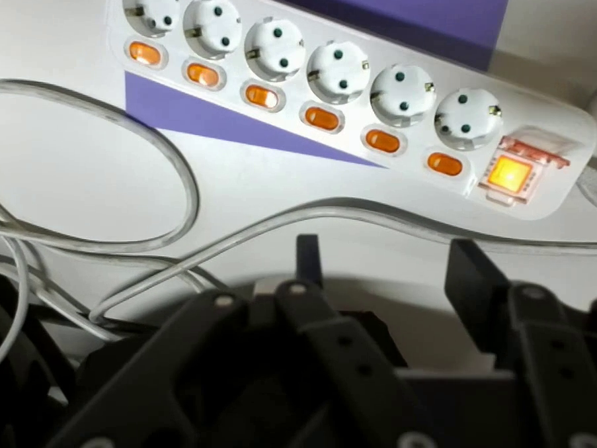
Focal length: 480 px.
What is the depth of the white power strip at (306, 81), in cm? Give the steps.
Physical size ≈ 31.2 cm
Edges: (107, 10), (576, 179)
Size in pixels = sqrt((576 - 107)^2 + (179 - 10)^2) = 499 px
Distance = focal length * physical size / size in pixels = 480 * 31.2 / 499 = 30.0 cm
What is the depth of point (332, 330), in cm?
10.0
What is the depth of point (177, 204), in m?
0.403
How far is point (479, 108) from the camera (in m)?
0.303
